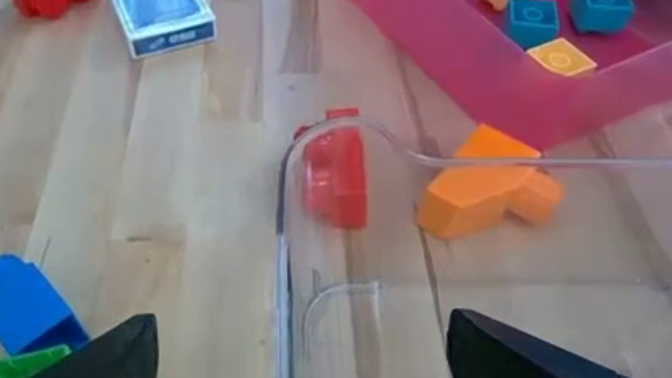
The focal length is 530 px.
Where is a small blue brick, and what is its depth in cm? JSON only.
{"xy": [533, 18], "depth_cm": 36.8}
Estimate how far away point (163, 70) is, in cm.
37.8
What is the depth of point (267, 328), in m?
0.267
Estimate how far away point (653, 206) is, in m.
0.306
